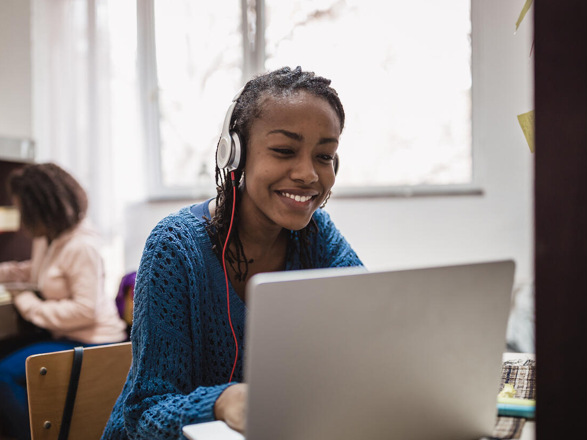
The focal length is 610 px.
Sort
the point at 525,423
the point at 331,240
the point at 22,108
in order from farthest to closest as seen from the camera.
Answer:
the point at 22,108, the point at 331,240, the point at 525,423

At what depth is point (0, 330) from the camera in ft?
7.36

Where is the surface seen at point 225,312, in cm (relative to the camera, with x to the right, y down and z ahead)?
(-12, 16, 106)

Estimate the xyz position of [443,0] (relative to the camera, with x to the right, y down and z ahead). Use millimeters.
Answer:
(714, -1052, 3003)

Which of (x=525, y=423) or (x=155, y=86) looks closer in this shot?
(x=525, y=423)

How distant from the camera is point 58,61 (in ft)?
10.3

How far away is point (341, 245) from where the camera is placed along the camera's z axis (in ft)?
4.24

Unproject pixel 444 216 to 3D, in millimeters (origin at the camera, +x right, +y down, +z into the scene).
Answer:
(724, -16, 2988)

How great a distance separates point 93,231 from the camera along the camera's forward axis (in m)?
2.42

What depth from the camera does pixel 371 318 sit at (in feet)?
2.05

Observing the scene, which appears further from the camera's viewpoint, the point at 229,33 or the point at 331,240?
the point at 229,33

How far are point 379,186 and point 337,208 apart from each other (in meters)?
0.24

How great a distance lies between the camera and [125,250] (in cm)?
324

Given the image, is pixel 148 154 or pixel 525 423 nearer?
pixel 525 423

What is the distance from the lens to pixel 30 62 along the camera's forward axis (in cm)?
296

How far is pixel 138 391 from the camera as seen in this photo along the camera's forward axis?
0.83 meters

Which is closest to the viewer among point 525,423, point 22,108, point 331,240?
point 525,423

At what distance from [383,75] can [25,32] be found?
1775 millimetres

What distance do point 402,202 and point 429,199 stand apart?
127mm

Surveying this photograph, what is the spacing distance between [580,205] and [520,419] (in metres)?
0.36

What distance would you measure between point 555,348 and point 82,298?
1.97 meters

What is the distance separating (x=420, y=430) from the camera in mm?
692

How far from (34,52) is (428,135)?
198 cm
